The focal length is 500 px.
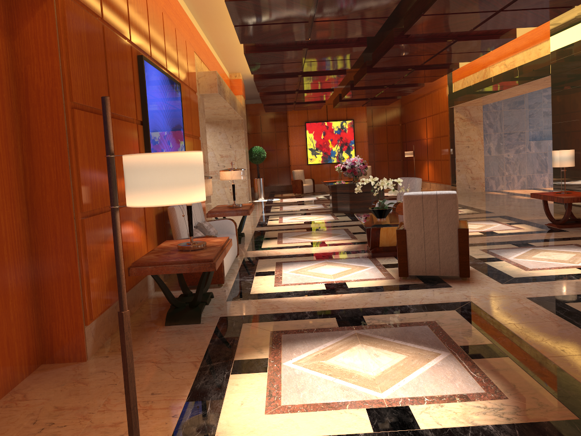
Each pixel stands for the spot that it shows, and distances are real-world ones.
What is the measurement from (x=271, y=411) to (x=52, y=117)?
2475mm

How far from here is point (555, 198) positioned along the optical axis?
8.11m

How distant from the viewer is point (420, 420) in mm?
2600

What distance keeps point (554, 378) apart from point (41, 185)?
3581 mm

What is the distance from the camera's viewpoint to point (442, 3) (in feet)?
21.3

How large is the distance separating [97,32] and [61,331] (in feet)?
7.92

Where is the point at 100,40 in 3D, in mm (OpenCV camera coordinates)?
(-1605, -1329, 4251)

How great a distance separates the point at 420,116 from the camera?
19.6 meters

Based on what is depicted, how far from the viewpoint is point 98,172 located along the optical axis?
13.2 feet

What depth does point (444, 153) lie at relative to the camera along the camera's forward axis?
16882 millimetres

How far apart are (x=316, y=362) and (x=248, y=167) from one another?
13459 mm

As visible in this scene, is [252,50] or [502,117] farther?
[502,117]

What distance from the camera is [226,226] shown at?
7253 millimetres

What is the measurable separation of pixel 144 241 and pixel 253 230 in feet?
16.8

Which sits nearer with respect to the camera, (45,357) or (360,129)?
(45,357)

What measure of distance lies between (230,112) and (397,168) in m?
11.5

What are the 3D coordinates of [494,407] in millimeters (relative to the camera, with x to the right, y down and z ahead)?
(1090, 1118, 2686)

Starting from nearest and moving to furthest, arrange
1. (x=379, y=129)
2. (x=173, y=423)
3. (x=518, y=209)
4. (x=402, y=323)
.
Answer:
(x=173, y=423), (x=402, y=323), (x=518, y=209), (x=379, y=129)

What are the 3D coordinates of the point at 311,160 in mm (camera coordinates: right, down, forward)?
(846, -1508, 20536)

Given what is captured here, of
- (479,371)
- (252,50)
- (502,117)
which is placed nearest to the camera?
(479,371)

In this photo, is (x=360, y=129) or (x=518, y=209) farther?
(x=360, y=129)

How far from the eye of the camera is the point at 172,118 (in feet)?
21.9

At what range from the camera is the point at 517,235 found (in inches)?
307
